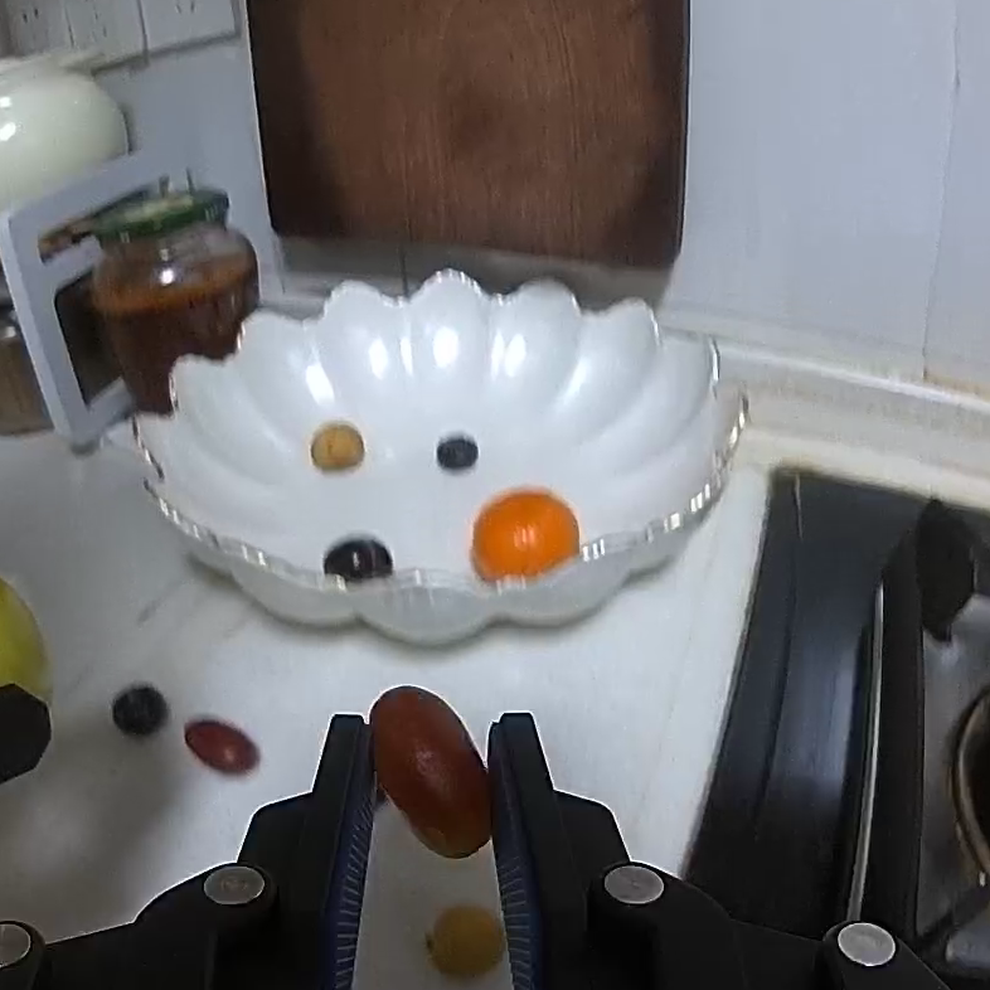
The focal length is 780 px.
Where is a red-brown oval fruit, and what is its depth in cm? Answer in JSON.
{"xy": [428, 766], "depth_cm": 11.7}
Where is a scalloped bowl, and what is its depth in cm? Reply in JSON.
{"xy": [617, 415], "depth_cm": 41.8}
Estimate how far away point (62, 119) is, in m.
0.423
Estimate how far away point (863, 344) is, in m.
0.395
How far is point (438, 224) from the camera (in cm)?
44.0
